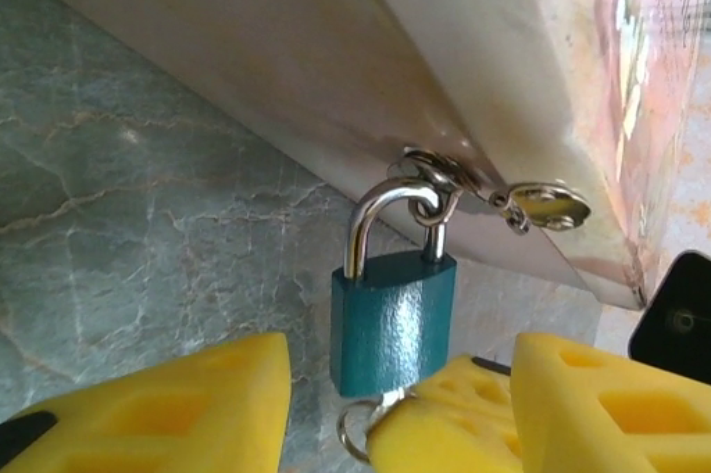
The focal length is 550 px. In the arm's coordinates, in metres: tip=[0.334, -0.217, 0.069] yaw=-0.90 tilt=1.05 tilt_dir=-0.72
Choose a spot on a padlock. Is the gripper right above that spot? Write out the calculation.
Padlock: pixel (392, 300)
Going straight down, the gripper lands at: (177, 276)
Gap right in the image ≈ 0.010 m
Gap up in the image ≈ 0.004 m
Image right, in the arm's axes = (cos(yaw), sin(yaw)) = (cos(-0.90), sin(-0.90)) = (0.622, -0.783)
Image up, in the arm's axes = (-sin(yaw), cos(yaw)) = (0.783, 0.622)
Move = gap right * image right + gap up * image up = 0.010 * (0.622, -0.783) + 0.004 * (0.783, 0.622) = (0.009, -0.005) m
New position = tip + move = (0.334, -0.217) + (0.009, -0.005) = (0.343, -0.222) m
Distance to move = sqrt(0.009^2 + (-0.005)^2) = 0.010 m
Lined up (within 0.02 m)? 0.010 < 0.02, so yes
